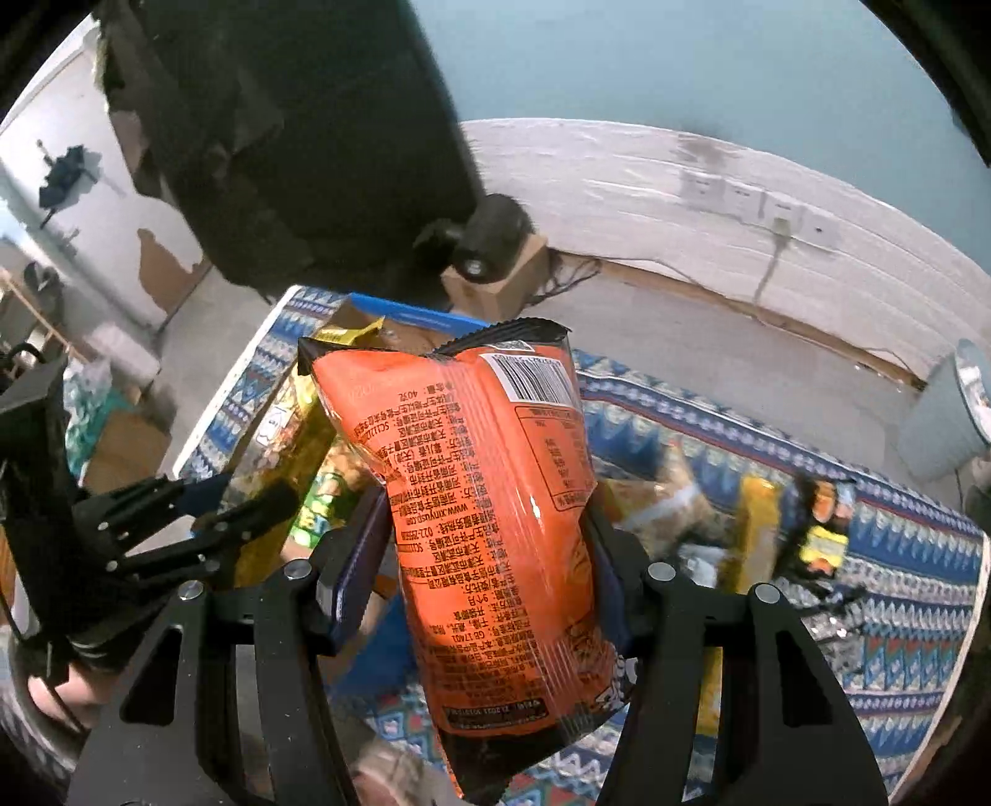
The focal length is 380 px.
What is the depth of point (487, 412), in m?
0.097
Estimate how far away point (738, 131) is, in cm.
41.7
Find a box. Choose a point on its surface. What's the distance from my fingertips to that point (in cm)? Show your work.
Where the fingertips would meet: at (483, 506), depth ≈ 12.9 cm
Box: at (500, 301), depth ≈ 85.3 cm
Ahead = object depth - fingertip depth = 85.3 - 12.9 = 72.4 cm
Right of the fingertips ≈ 4.6 cm
Down from the fingertips ≈ -26.5 cm
Distance = √(ahead² + right² + down²) = √(72.4² + 4.6² + (-26.5)²) = 77.2 cm
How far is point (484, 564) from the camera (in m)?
0.084
